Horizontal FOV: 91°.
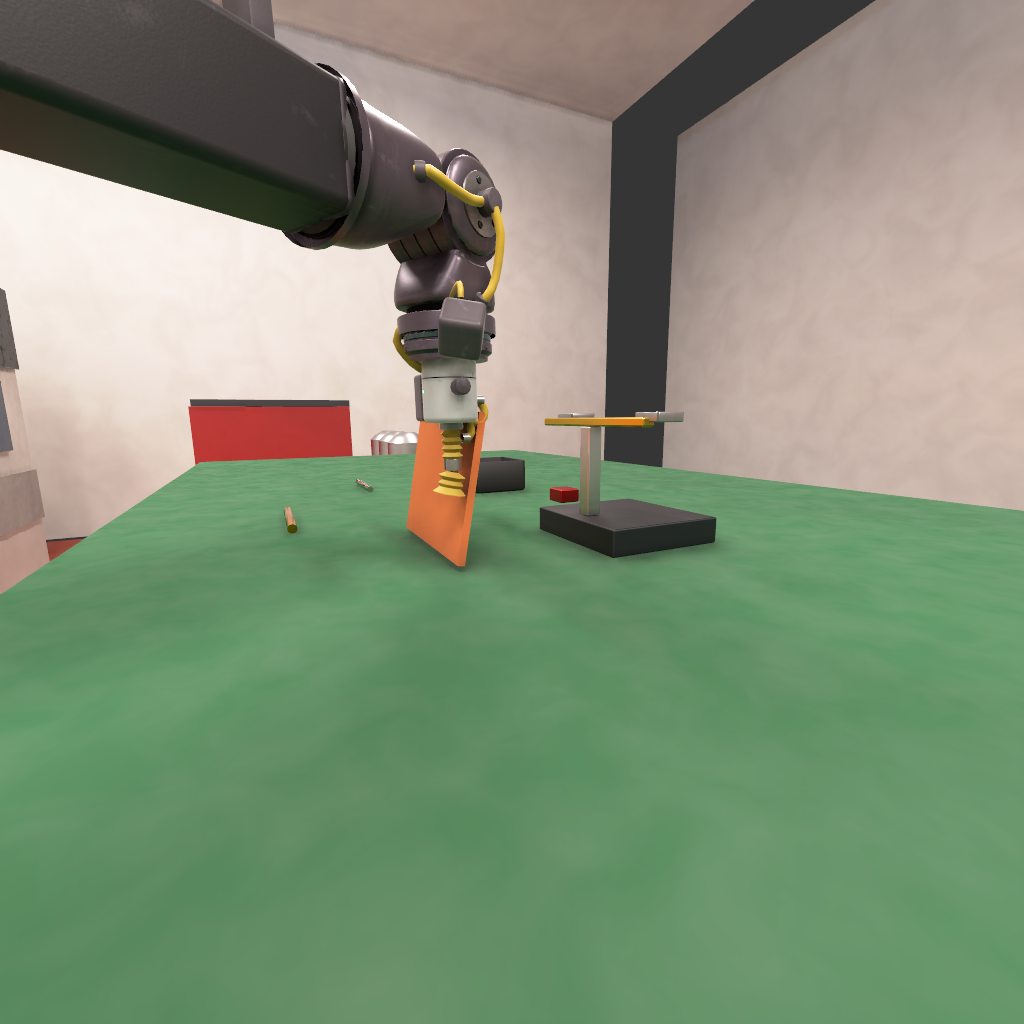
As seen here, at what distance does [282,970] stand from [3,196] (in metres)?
5.621

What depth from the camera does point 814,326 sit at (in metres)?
4.859

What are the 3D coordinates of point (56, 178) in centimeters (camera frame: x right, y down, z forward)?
(-340.0, -249.0, 377.1)

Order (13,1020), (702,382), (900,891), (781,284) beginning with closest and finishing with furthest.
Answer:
1. (13,1020)
2. (900,891)
3. (781,284)
4. (702,382)

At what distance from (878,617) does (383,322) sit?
523.1cm

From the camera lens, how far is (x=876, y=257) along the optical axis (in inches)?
170.38

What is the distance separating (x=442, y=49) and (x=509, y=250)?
1709 millimetres

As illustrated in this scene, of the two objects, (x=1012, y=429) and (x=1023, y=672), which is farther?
(x=1012, y=429)

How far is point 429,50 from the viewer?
4.526m

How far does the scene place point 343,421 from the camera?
8.190 feet

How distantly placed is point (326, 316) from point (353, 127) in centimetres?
503.0

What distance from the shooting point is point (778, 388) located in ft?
17.236

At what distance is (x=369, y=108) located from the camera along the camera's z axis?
0.853 feet

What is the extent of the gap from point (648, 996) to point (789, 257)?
244.54 inches

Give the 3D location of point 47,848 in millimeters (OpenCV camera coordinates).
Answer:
(-131, 95, 143)

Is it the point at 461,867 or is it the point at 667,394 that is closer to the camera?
the point at 461,867

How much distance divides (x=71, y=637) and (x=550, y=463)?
1.114 metres

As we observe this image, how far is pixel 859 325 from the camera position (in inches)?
177.03

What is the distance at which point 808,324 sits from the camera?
491.0 cm

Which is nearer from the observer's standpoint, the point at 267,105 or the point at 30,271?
the point at 267,105

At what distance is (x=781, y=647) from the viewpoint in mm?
262

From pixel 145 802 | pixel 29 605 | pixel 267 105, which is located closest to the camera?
pixel 145 802

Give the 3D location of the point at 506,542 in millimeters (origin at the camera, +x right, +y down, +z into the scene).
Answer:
(-5, 29, 488)
